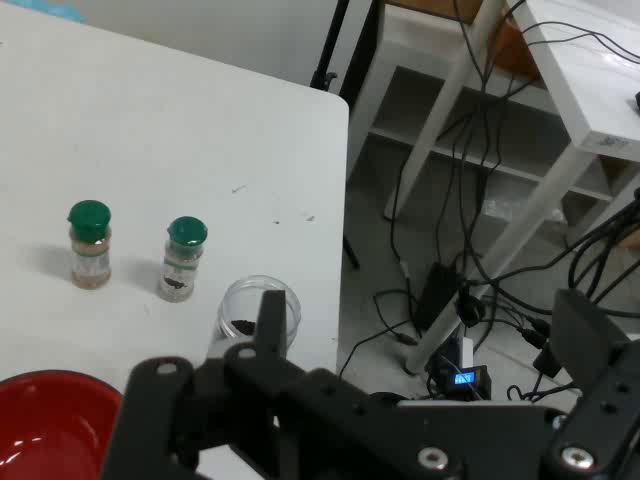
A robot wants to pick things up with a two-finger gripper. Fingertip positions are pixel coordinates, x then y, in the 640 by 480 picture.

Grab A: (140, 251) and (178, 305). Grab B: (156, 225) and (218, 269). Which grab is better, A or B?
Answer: B

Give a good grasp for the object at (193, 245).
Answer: [[155, 245], [214, 254]]

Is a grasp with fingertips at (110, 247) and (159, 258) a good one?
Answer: No

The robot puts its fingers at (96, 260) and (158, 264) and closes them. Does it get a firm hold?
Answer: No

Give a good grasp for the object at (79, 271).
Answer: [[56, 233], [122, 233]]

